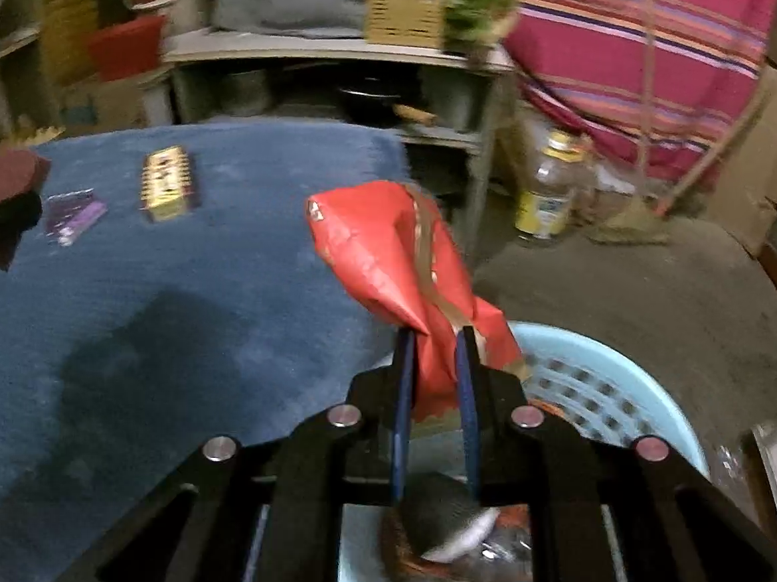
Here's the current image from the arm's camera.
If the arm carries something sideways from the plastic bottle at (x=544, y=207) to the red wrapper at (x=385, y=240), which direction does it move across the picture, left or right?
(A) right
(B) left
(B) left
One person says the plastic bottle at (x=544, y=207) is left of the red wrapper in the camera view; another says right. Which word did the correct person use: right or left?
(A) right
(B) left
(A) right
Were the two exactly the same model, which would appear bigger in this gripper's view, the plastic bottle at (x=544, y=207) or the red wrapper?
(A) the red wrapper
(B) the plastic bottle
(A) the red wrapper
